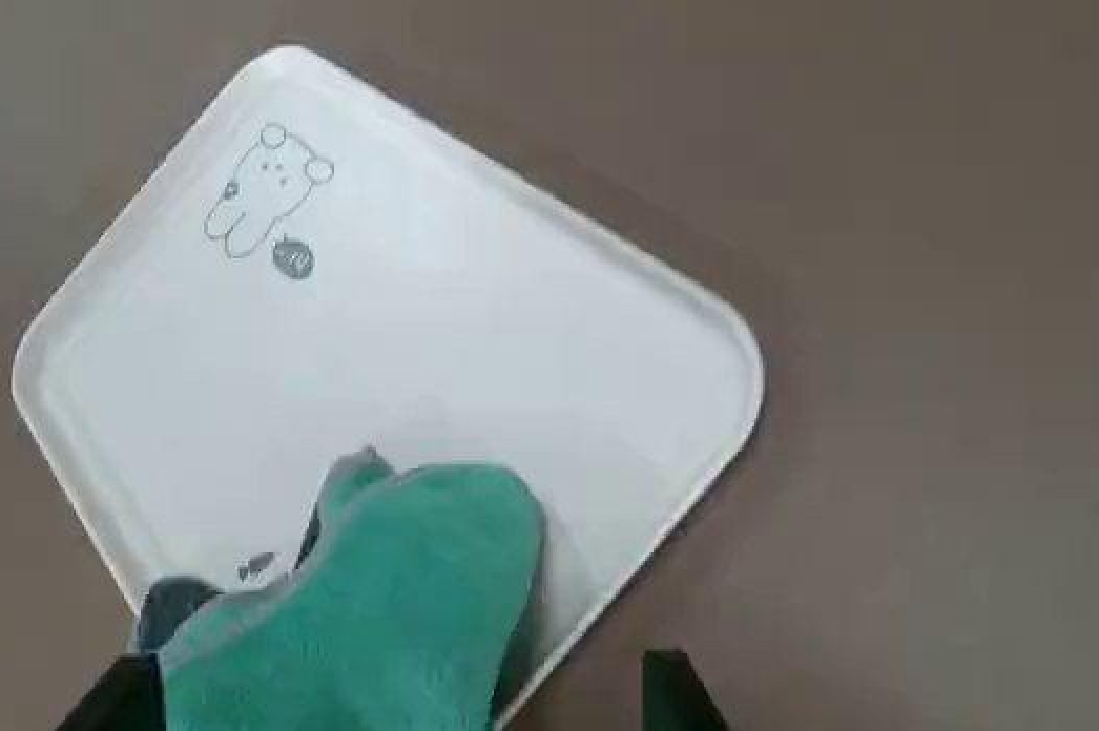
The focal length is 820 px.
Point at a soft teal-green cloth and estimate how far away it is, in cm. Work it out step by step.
Location: (333, 694)
Edges: (172, 639), (496, 674)
Size in the image = √((496 − 172)² + (674 − 639)²) = 326 px
Physical size ≈ 8.5 cm
Depth = focal length × physical size ÷ size in the image = 820 × 8.5 ÷ 326 = 21.4 cm
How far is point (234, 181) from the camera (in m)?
0.390
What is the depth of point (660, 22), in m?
0.313
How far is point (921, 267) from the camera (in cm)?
23.8
